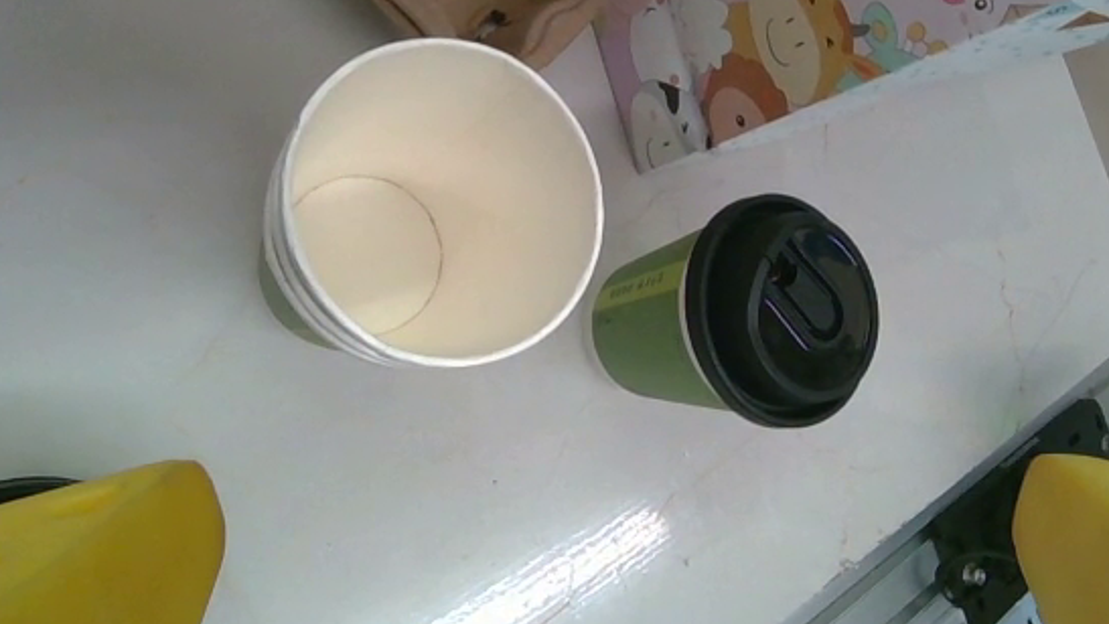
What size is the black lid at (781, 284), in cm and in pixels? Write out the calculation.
Actual span ≈ 8.7 cm
Endpoints: (781, 195), (781, 426)
Apparent span = 426 - 195 = 231 px
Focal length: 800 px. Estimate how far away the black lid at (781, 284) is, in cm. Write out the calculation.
Depth = focal length × actual span / apparent span = 800 × 8.7 / 231 = 30.1 cm
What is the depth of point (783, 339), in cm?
28.3
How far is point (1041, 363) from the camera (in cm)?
56.0
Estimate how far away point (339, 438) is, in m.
0.316
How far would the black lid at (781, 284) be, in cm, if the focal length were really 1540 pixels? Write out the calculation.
Depth = focal length × actual span / apparent span = 1540 × 8.7 / 231 = 58.0 cm
